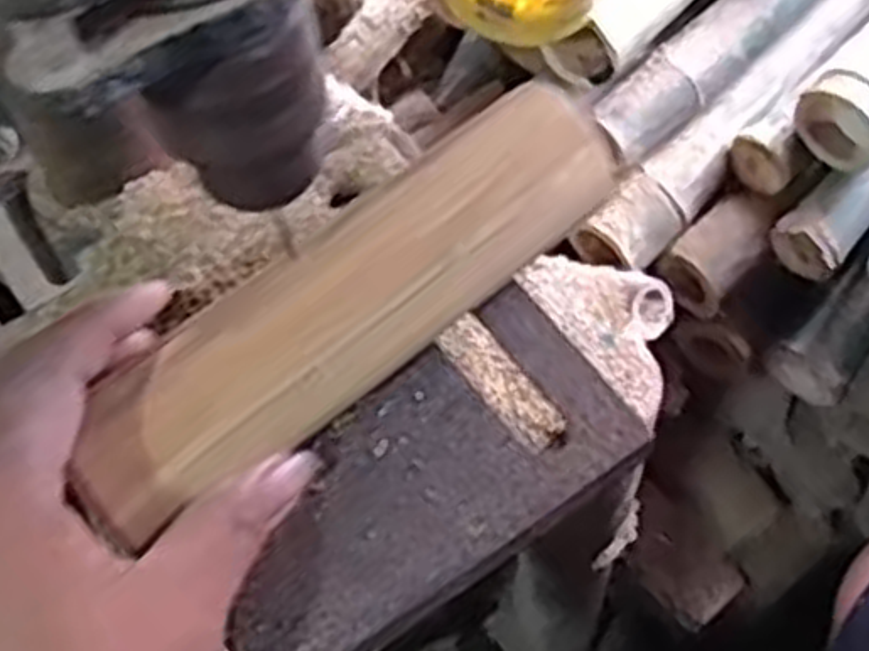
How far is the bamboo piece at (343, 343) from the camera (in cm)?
35.0
